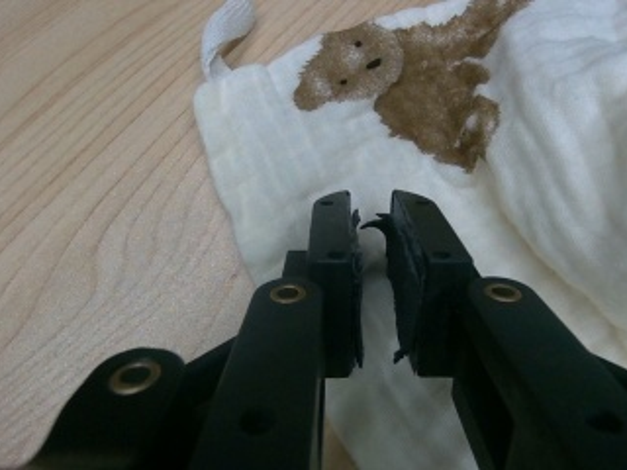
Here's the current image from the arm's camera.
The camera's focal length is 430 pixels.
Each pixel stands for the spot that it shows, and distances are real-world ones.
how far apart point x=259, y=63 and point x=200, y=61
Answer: The estimated distance from point x=200, y=61 to point x=259, y=63 is 1.9cm.
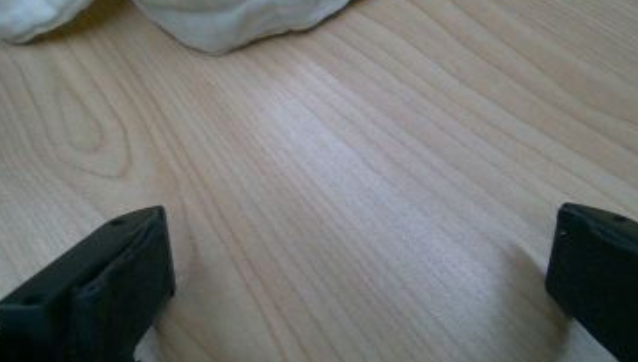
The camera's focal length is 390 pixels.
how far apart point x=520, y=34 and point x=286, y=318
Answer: The estimated distance from point x=286, y=318 to point x=520, y=34 is 12.4cm.
